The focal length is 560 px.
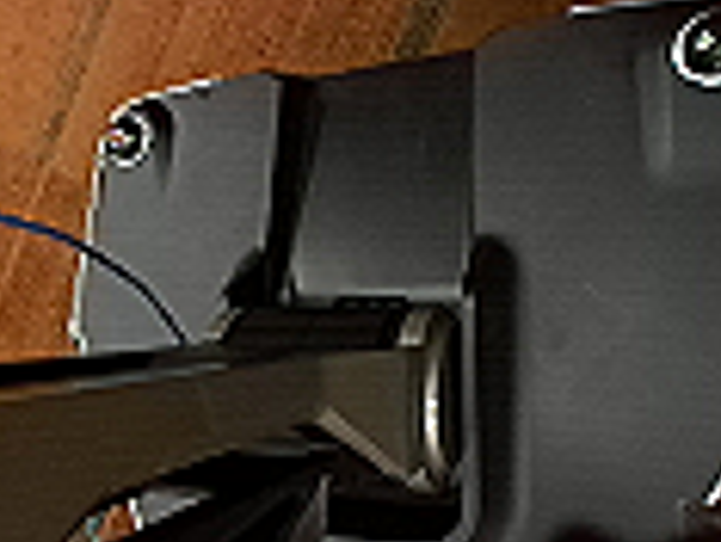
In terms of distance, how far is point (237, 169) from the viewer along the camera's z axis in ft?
1.73

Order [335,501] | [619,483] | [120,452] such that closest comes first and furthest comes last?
1. [120,452]
2. [619,483]
3. [335,501]

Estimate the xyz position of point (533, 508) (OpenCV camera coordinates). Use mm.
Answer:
(120, 165, 375)

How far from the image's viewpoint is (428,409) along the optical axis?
1.206 ft

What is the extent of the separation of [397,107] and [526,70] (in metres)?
0.13

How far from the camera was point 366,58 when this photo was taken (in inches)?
31.13

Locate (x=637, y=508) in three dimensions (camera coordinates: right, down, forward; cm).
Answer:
(18.5, 15.9, 35.4)

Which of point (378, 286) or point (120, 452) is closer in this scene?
point (120, 452)

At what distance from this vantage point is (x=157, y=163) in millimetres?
572

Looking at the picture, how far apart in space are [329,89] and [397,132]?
91 millimetres

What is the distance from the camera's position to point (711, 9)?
0.36 meters

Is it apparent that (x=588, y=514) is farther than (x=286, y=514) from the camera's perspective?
Yes

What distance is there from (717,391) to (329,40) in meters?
0.69

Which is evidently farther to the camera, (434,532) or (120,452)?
(434,532)

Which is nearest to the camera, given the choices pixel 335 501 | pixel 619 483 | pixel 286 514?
pixel 286 514

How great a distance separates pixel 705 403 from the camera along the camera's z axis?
0.35 m

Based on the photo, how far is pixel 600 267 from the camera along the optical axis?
1.261 feet

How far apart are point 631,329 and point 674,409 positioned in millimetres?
59

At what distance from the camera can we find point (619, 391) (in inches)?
14.53

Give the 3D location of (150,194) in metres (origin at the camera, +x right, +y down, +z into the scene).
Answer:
(-0.203, -0.076, 0.570)

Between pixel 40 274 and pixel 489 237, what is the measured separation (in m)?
0.96

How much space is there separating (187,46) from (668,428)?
89.5cm

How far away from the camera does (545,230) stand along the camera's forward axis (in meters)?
0.40
